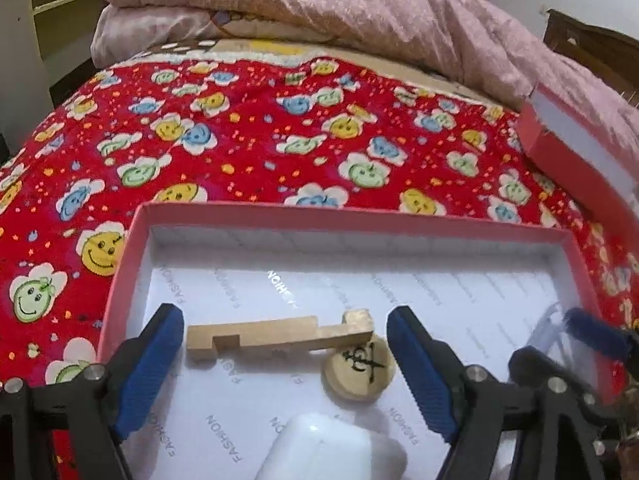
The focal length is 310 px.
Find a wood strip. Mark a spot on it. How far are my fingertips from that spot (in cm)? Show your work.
Where the fingertips would meet: pixel (282, 306), depth ≈ 13.1 cm
Wood strip: pixel (268, 335), depth ≈ 11.8 cm
Ahead = object depth − fingertip depth = 11.8 − 13.1 = -1.3 cm
Right of the fingertips ≈ -0.5 cm
Down from the fingertips ≈ 0.9 cm
Total distance = √(ahead² + right² + down²) = √((-1.3)² + (-0.5)² + 0.9²) = 1.7 cm
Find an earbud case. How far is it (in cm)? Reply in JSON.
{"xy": [328, 470], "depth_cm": 8.5}
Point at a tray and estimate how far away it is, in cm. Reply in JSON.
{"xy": [347, 216], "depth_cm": 14.3}
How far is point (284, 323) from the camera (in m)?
0.121
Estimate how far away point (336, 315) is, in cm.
14.3
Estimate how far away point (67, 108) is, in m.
0.289
